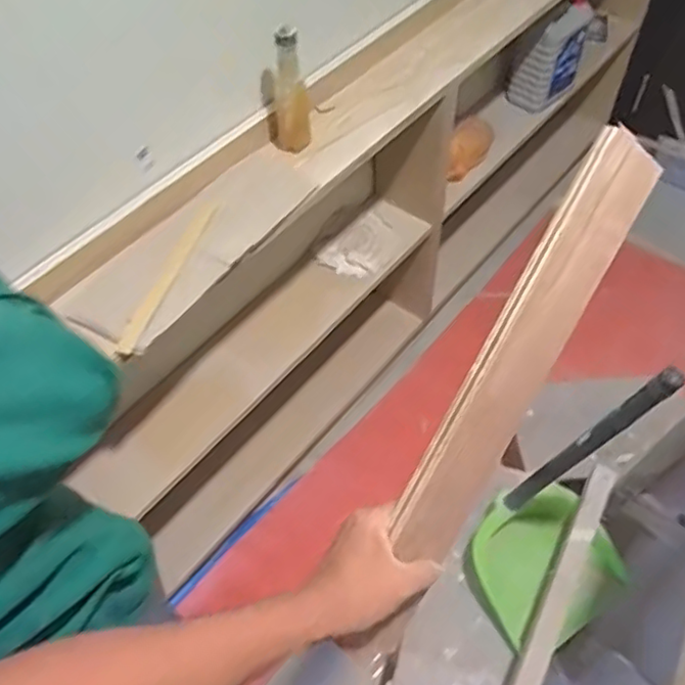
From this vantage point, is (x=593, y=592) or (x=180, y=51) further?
(x=593, y=592)

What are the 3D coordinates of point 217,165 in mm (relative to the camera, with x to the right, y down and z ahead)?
(-195, -277, 1004)

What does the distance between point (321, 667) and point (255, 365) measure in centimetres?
66.7

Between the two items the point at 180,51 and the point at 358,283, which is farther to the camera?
the point at 358,283

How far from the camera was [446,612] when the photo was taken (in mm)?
1235

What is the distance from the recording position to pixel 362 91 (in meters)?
1.143

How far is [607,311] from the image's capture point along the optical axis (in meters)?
1.738

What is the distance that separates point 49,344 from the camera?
1.394 feet

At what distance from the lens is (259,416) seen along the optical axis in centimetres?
164.2

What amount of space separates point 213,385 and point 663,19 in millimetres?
1710

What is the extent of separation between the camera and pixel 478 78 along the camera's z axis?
155.1 centimetres

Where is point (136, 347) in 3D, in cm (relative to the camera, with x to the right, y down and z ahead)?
(-26.8, 0.6, 83.6)

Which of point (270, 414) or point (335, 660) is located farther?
point (270, 414)

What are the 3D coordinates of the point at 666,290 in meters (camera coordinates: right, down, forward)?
(0.833, -0.133, 1.657)

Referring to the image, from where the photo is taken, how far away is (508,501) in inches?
48.85

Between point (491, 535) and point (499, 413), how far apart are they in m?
0.798

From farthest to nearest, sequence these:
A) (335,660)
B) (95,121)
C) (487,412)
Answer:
(335,660) → (95,121) → (487,412)

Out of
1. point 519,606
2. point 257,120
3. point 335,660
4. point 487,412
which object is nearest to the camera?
point 487,412

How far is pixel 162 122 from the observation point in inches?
35.90

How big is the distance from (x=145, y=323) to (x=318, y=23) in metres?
0.620

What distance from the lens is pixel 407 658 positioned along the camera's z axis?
3.996ft

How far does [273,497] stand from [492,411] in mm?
1218

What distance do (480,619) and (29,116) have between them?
3.618ft
